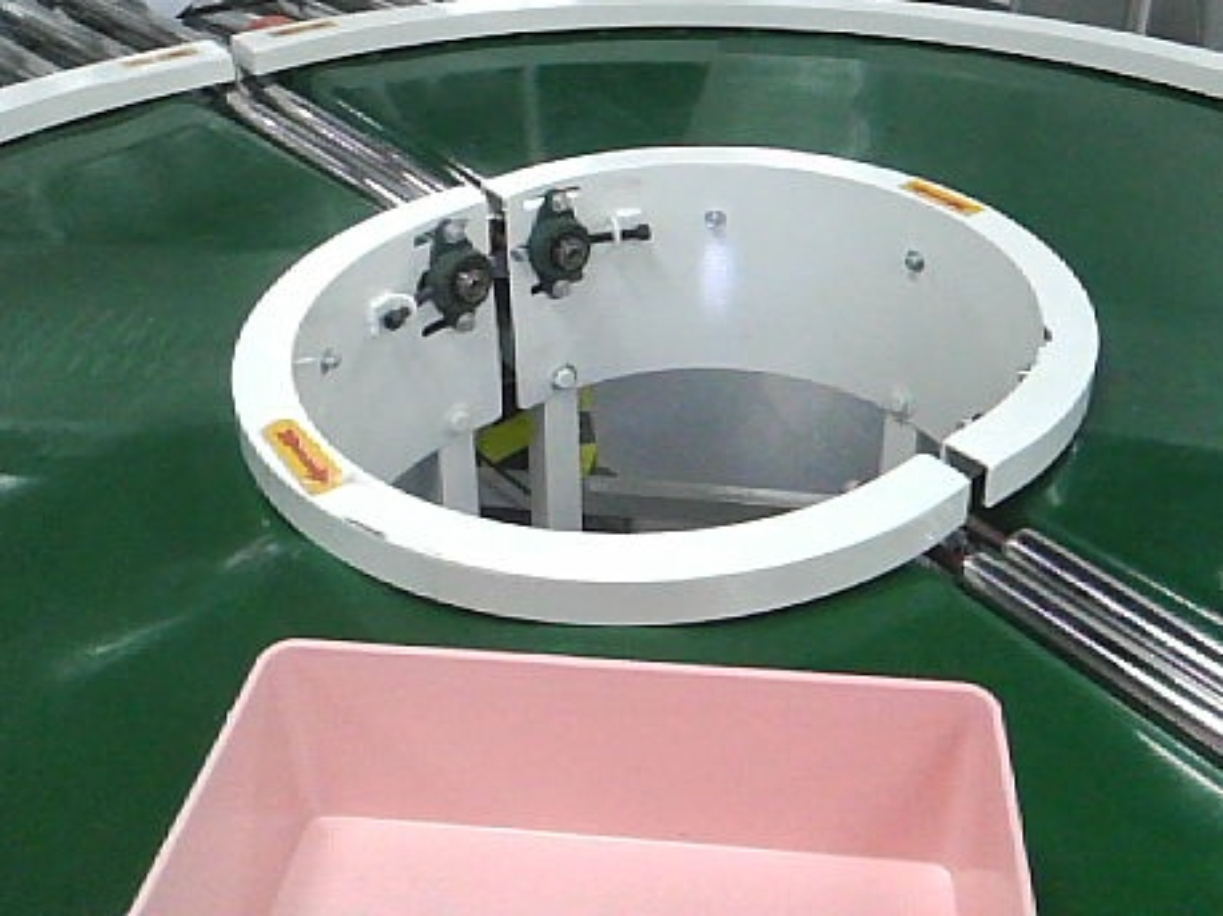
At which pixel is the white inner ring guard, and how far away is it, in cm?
(922, 303), 118.9 cm
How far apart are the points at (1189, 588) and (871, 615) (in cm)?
19.4
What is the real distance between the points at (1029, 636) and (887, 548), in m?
0.093
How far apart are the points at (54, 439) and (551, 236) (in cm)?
45.6
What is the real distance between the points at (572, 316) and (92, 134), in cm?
59.0
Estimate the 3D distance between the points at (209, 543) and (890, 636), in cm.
42.3
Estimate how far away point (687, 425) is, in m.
2.297
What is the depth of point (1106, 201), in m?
1.256
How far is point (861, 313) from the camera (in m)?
1.246
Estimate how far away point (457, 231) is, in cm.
113.7
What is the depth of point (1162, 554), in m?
0.806
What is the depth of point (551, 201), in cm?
120.3
